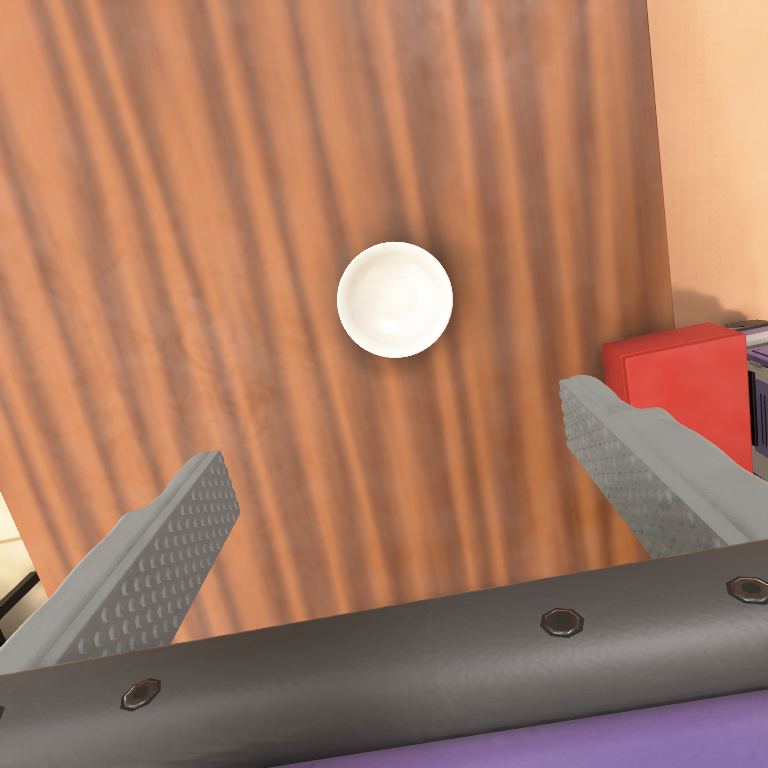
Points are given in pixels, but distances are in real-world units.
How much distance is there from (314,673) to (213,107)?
1.703 feet

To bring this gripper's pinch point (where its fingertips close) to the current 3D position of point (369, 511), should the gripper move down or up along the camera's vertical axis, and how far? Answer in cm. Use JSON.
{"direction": "down", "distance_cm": 11.2}

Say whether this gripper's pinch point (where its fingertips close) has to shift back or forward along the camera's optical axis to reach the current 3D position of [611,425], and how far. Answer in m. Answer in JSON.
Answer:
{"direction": "back", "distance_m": 0.048}

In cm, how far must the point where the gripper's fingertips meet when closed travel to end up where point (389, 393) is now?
36.7

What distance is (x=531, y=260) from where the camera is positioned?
0.514 metres

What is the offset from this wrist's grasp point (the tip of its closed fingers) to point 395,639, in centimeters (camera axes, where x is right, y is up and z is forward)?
(-0.2, -0.9, -11.8)

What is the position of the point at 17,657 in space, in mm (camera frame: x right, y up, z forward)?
(-64, -48, 98)

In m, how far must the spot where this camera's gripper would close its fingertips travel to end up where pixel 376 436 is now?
0.381

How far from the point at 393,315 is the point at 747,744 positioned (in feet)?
1.599

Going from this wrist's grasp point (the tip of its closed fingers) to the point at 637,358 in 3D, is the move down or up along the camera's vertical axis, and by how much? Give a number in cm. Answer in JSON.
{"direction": "up", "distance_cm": 4.3}

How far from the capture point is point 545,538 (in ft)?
1.940

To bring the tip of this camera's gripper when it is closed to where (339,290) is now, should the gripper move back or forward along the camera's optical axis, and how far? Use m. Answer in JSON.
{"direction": "forward", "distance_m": 0.300}

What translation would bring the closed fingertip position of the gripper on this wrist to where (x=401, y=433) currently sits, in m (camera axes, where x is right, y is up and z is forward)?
(0.014, -0.028, 0.378)

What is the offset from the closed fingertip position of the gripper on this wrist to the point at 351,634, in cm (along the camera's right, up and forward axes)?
(-0.7, -1.0, -11.5)

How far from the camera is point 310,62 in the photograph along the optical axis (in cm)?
47.3

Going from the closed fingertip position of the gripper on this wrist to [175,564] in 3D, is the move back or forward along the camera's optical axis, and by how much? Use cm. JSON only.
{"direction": "back", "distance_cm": 4.3}

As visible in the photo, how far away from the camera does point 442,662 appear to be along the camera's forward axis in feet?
0.203

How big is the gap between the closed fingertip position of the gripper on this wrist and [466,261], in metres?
0.364

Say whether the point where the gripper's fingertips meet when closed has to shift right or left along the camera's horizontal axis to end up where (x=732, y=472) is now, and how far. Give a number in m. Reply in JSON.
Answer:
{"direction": "right", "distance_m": 0.062}

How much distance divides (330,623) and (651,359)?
0.468 metres
